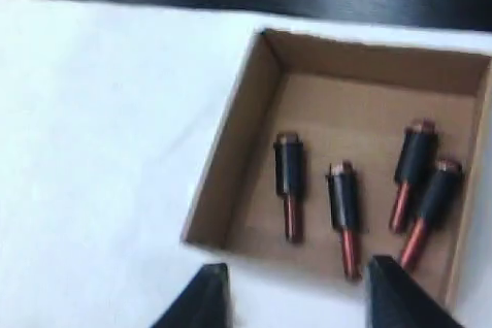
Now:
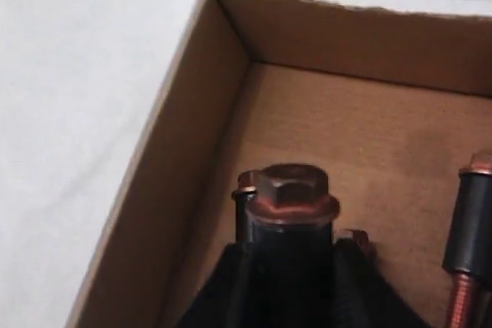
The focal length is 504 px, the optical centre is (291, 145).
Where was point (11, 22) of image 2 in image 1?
[118, 48]
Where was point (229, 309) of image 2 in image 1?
on the gripper
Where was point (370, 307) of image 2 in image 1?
on the gripper
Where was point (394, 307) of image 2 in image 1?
on the gripper
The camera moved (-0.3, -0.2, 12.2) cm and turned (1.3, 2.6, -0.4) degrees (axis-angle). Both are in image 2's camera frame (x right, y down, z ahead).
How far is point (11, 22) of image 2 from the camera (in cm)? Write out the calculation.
Match in image 1: (118, 48)
Lens distortion: small
With the camera's turn undone = (118, 48) rotated by (-1.3, -2.6, 0.4) degrees = (93, 57)
Disparity in x = 93 - 11 = 82 px
Pixels from centre = 93 - 291 = -198 px
Depth = (focal length · move right - pixels from centre · move ahead) / disparity = (504 · (-0.3) - (-198) · 12.2) / 82 = (-151.2 - (-2415.6)) / 82 = 2264.4 / 82 = 27.6 cm
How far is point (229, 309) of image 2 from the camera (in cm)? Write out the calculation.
Match in image 1: it moves with the camera, so can't triangulate
Depth by eye ≈ 9.2 cm
